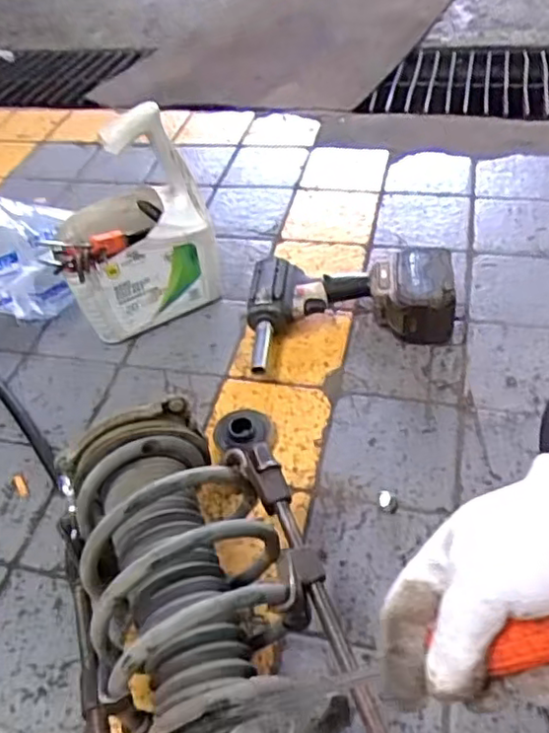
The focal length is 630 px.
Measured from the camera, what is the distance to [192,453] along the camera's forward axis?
63.6 cm

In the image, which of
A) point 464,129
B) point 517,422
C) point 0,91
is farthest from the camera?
point 0,91

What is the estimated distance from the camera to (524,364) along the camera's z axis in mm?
816

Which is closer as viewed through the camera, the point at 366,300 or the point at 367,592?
the point at 367,592

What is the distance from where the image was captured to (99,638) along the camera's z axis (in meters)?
0.53

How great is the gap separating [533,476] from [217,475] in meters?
0.32

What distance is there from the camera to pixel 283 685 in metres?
0.46

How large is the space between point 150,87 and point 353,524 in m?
1.54

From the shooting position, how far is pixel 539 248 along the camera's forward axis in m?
0.96

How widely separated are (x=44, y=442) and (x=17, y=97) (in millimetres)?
1727

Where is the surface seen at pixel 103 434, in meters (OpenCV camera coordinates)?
(-0.167, 0.067, 0.616)

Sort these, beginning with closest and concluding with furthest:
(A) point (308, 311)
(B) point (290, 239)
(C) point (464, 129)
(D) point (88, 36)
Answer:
(A) point (308, 311), (B) point (290, 239), (C) point (464, 129), (D) point (88, 36)

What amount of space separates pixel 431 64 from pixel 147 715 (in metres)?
1.52

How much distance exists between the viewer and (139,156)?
126.5 centimetres

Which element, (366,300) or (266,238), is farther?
(266,238)

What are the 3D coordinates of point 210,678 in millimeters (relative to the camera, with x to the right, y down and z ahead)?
(-49, 238, 485)

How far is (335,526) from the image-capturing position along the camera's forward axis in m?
0.69

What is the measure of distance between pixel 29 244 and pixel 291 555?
2.009ft

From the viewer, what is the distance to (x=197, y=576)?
542mm

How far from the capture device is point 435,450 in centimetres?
74.2

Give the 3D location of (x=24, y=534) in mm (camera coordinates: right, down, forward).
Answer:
(-292, 196, 732)

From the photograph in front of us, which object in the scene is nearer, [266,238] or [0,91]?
[266,238]

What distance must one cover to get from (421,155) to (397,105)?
0.31m
